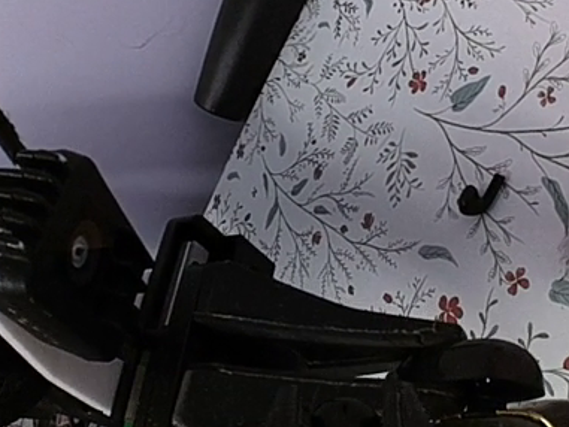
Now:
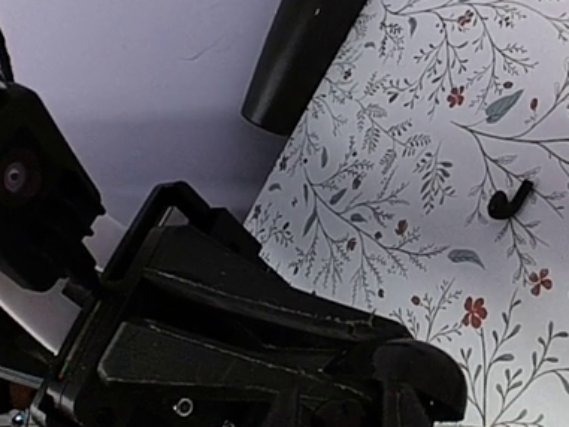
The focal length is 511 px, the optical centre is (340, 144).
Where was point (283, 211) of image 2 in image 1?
[243, 201]
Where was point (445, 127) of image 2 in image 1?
[408, 115]
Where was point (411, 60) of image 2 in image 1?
[368, 42]
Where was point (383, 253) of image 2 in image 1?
[350, 247]
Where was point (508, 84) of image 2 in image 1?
[473, 69]
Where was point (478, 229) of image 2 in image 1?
[449, 224]
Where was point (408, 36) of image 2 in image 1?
[364, 16]
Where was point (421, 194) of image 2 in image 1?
[387, 186]
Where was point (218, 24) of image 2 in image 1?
[165, 9]
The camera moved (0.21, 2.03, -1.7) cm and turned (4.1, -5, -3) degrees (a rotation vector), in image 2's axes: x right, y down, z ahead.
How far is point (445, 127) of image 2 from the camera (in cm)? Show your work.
In image 1: (408, 115)
Lens distortion: small
Without the rotation = (408, 115) rotated by (-4.1, 5, 3) degrees = (454, 156)
Disparity in y = 156 − 127 = 29 px
Pixels from centre = 156 − 144 = 12 px
Depth = (focal length × move down − pixels from centre × move ahead) / disparity = (511 × 2.03 − 12 × (-1.7)) / 29 = (1037.33 − (-20.4)) / 29 = 1057.73 / 29 = 36.5 cm
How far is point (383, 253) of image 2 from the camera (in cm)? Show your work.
In image 1: (350, 247)
Lens distortion: small
Without the rotation = (350, 247) rotated by (-4.1, 5, 3) degrees = (389, 288)
Disparity in y = 288 − 253 = 35 px
Pixels from centre = 288 − 144 = 144 px
Depth = (focal length × move down − pixels from centre × move ahead) / disparity = (511 × 2.03 − 144 × (-1.7)) / 35 = (1037.33 − (-244.8)) / 35 = 1282.13 / 35 = 36.6 cm
